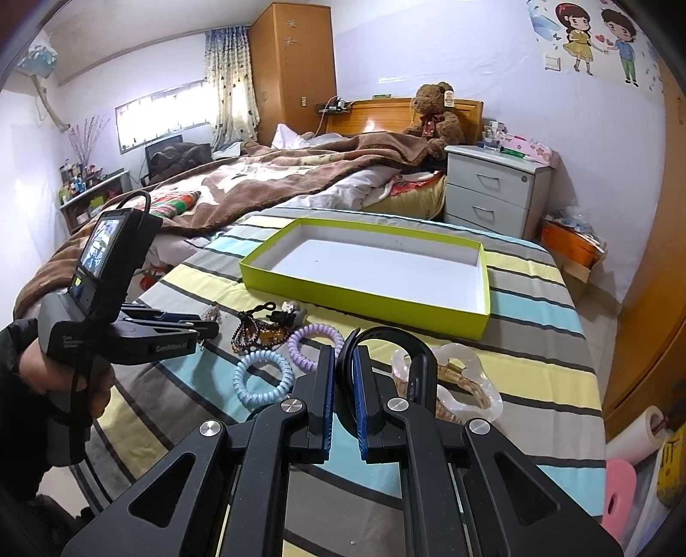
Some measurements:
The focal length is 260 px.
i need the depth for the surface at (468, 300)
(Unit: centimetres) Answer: About 27.4 centimetres
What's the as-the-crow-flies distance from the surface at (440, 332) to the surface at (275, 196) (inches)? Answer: About 27.8 inches
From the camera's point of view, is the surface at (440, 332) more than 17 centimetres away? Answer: Yes
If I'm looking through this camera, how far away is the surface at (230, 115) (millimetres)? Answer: About 2169 millimetres
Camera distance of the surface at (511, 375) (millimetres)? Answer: About 190 millimetres
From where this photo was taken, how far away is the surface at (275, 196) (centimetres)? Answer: About 78.2 centimetres
